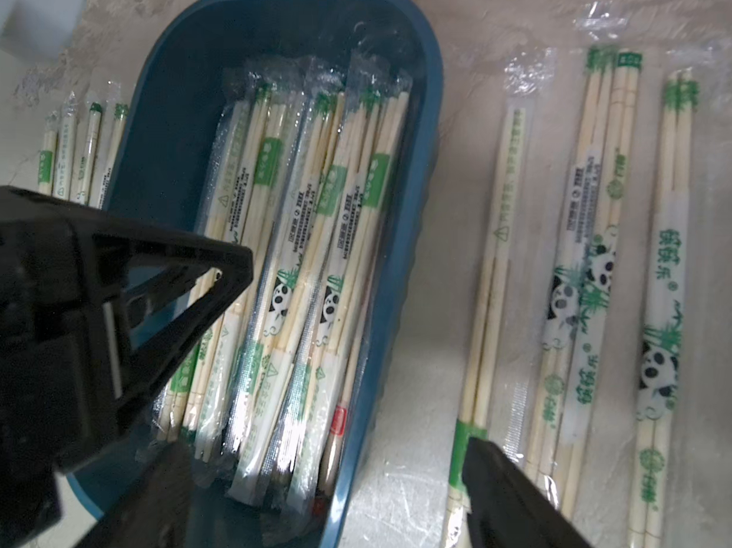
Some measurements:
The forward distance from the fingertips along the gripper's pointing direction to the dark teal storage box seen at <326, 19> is 154 mm.
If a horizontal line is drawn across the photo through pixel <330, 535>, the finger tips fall above it.
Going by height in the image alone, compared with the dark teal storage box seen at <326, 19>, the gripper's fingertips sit lower.
